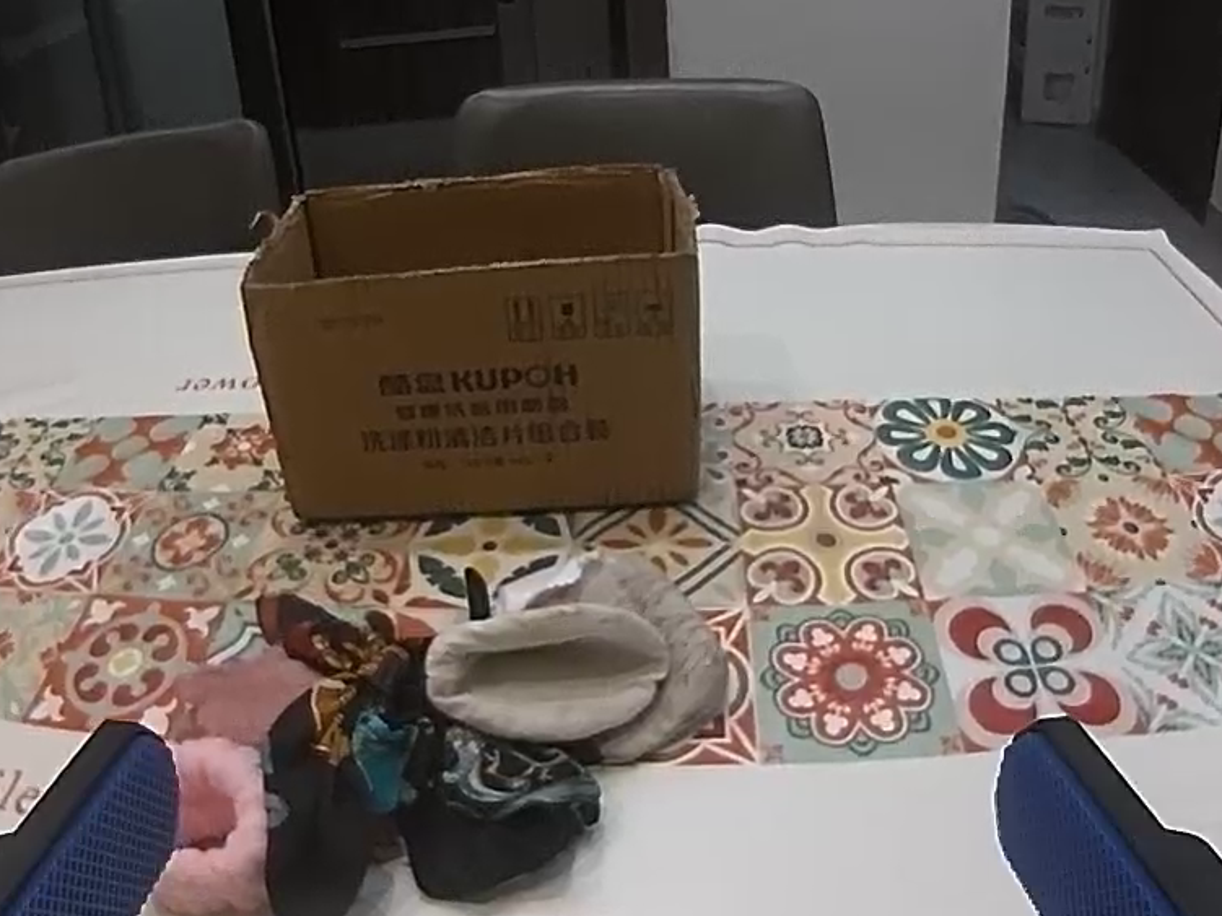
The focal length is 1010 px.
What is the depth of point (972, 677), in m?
0.436
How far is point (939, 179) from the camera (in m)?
1.673
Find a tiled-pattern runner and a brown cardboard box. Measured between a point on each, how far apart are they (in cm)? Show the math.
Tiled-pattern runner: pixel (938, 573), depth ≈ 49.7 cm
Brown cardboard box: pixel (458, 345), depth ≈ 49.9 cm
Difference across the image ≈ 27.3 cm
Depth difference = 49.9 − 49.7 = 0.2 cm
Distance = √(difference across the image² + depth difference²) = √(27.3² + 0.2²) = 27.3 cm
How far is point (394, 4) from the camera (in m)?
3.388
